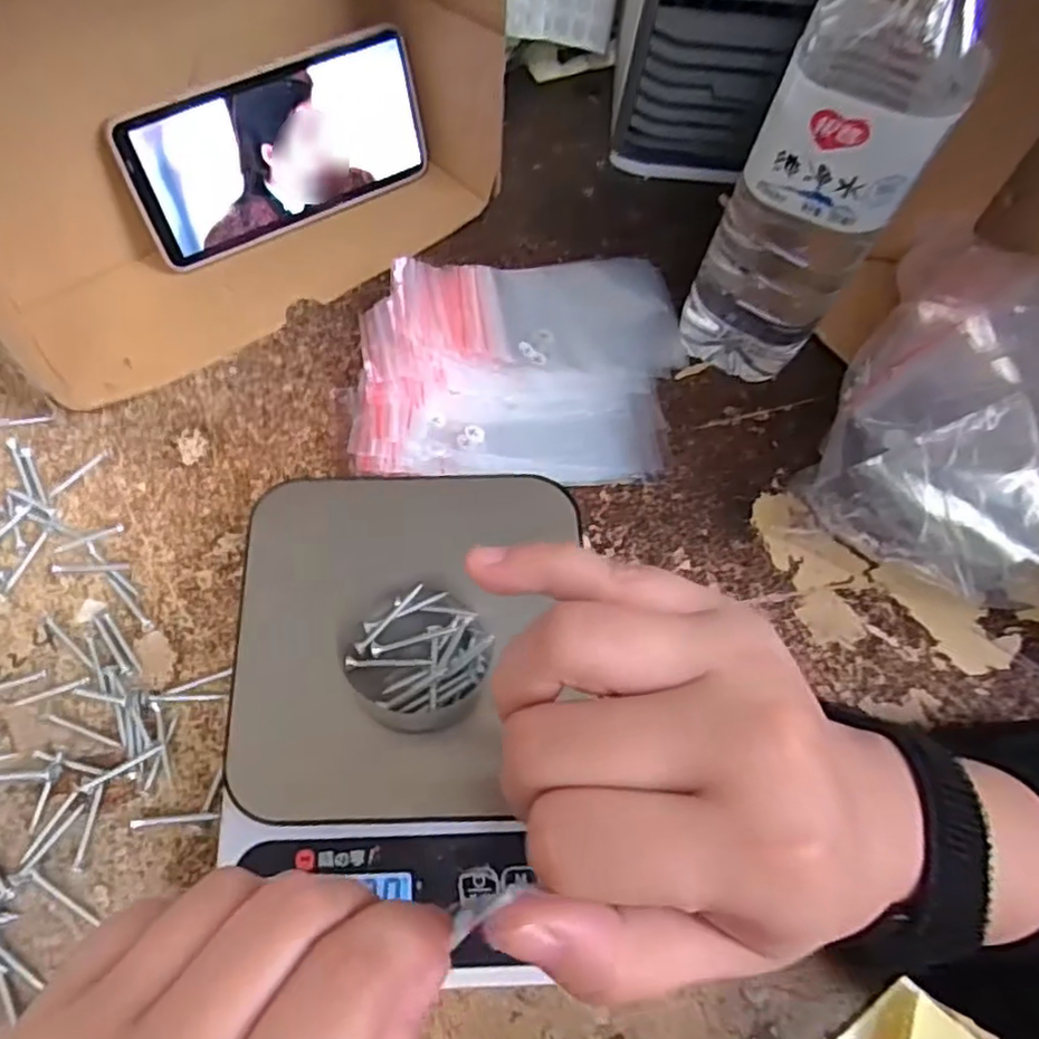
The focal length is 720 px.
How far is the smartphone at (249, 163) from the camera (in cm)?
39.1
